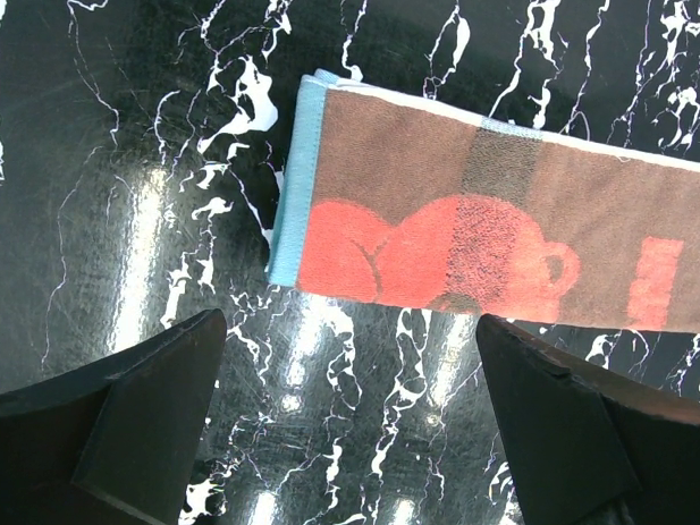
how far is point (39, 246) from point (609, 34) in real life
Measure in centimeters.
~37.0 centimeters
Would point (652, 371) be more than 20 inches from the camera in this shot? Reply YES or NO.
NO
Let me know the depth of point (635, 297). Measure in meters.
~0.337 meters
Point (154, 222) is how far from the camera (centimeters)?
~24.8 centimeters
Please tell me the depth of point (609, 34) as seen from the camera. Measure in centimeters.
~28.7 centimeters
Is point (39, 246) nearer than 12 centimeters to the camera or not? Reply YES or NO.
NO
